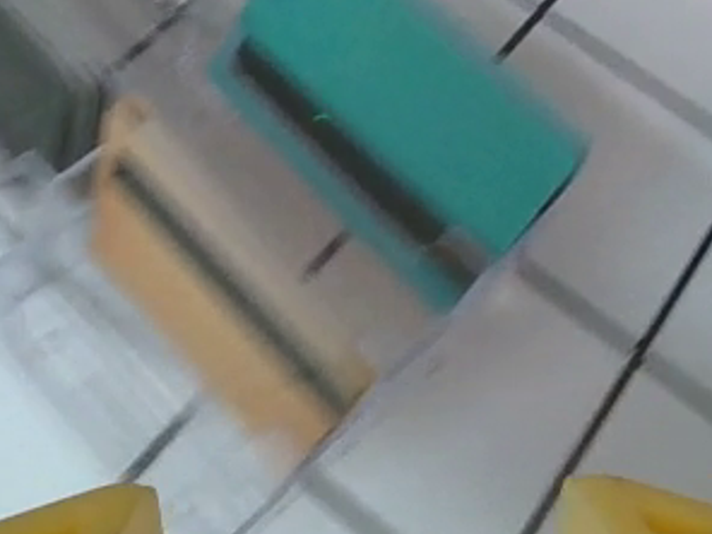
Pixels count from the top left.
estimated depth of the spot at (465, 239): 218 millimetres.
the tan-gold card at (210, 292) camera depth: 233 millimetres.
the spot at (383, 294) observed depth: 307 millimetres.
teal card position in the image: (390, 111)
